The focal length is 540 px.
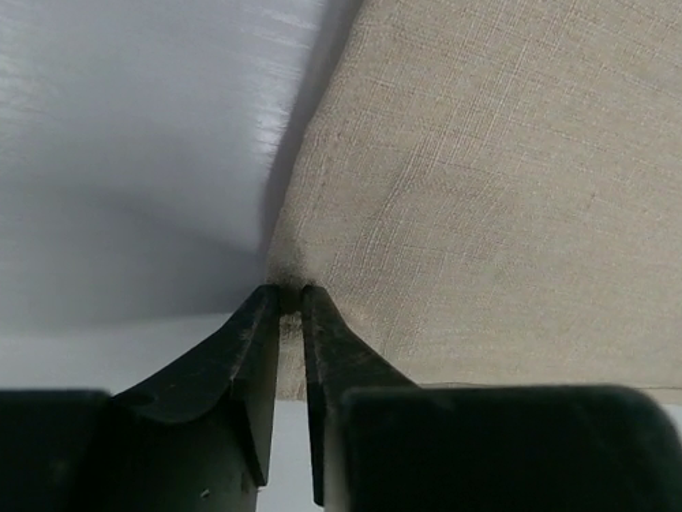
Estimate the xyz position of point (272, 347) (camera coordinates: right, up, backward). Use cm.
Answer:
(-1.3, -1.7, -9.7)

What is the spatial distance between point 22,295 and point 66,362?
0.080ft

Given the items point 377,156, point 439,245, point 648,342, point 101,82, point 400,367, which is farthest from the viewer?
point 648,342

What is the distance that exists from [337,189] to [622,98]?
86 mm

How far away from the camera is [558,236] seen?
0.575 feet

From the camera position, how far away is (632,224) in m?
0.184

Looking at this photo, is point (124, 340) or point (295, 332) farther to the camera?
point (124, 340)

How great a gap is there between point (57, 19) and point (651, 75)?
151 mm

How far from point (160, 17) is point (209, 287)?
0.226 ft

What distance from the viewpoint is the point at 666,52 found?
14.8 centimetres

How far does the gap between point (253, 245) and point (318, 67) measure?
4.8 cm

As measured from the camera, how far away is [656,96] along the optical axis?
15.6cm

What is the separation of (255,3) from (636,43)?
10.3 centimetres

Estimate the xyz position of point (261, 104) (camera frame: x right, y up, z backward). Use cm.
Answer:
(-1.8, 3.4, -11.9)

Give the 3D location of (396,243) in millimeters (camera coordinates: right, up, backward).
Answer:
(16, 4, -155)

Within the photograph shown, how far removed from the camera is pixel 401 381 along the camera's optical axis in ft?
0.267

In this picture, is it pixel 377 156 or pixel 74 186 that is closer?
pixel 74 186

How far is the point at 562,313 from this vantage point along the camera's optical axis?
7.83 inches

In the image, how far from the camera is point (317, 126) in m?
0.127

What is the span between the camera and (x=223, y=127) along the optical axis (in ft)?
0.391

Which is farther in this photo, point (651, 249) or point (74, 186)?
point (651, 249)

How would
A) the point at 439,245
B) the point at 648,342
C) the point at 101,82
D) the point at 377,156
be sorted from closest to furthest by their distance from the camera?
the point at 101,82, the point at 377,156, the point at 439,245, the point at 648,342

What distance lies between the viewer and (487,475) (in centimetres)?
3.2
